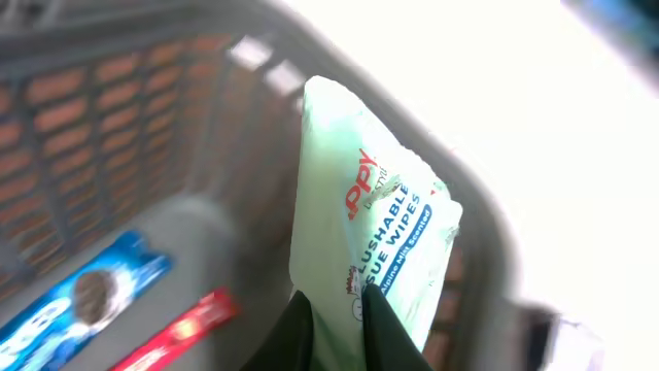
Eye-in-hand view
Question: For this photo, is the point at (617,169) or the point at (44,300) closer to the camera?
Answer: point at (44,300)

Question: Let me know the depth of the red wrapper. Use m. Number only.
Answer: 0.311

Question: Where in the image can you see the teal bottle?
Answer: can't see any teal bottle

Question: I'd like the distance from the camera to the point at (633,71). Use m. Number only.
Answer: 0.395

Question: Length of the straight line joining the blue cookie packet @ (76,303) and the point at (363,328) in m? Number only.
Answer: 0.312

